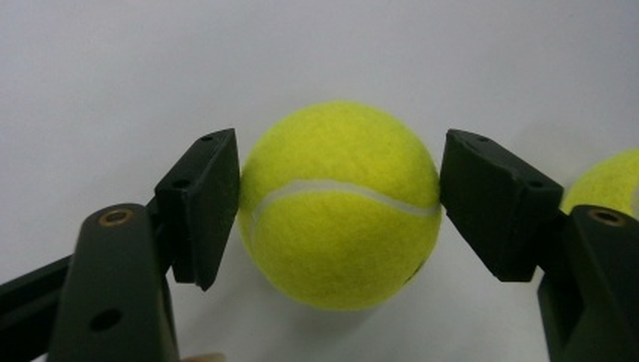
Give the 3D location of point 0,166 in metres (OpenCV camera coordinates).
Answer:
(-0.129, -0.006, 0.132)

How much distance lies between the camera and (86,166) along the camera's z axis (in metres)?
0.136

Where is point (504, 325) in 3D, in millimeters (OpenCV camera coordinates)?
(79, 61, 139)

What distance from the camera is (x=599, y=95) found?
0.189 m

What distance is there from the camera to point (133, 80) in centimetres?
15.2

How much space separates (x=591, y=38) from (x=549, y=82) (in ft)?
0.174

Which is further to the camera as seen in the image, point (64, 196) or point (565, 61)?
point (565, 61)

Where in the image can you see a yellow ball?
[341, 202]

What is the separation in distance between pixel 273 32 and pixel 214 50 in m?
0.032

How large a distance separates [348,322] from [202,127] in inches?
4.15

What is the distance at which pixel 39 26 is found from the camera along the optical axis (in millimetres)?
155

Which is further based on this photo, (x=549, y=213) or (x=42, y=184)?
(x=42, y=184)

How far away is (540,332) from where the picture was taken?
14.0 centimetres

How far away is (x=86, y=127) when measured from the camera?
0.142 metres

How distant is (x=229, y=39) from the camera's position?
0.545ft

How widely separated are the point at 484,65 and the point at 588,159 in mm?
74

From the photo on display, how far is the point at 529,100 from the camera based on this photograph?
180 millimetres
